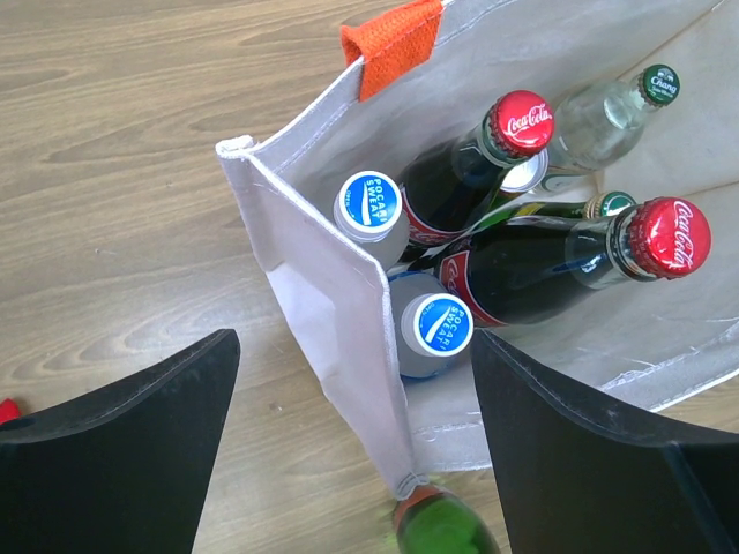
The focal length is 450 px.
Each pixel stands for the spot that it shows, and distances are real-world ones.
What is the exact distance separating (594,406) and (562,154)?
324 mm

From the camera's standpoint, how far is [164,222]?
38.9 cm

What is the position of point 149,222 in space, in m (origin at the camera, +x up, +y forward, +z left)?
(0.052, 0.387, 0.192)

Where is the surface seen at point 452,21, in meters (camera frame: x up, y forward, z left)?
(0.109, 0.187, -0.033)

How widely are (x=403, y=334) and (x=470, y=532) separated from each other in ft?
0.627

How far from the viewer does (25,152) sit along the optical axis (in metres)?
0.375

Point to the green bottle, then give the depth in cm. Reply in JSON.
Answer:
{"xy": [445, 530], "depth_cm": 32.3}

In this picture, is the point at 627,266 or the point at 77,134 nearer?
the point at 627,266

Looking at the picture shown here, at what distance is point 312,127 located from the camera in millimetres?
172

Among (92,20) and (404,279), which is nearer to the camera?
(404,279)

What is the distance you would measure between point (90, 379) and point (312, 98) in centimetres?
31.2

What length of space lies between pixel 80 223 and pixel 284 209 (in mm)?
298

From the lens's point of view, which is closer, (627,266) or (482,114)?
(627,266)

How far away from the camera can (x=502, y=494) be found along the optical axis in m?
0.116

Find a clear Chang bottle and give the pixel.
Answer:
(661, 84)

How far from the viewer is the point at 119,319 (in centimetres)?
37.7

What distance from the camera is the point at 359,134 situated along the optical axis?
23.2 centimetres

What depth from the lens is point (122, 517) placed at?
82 mm

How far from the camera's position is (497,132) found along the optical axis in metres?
0.185
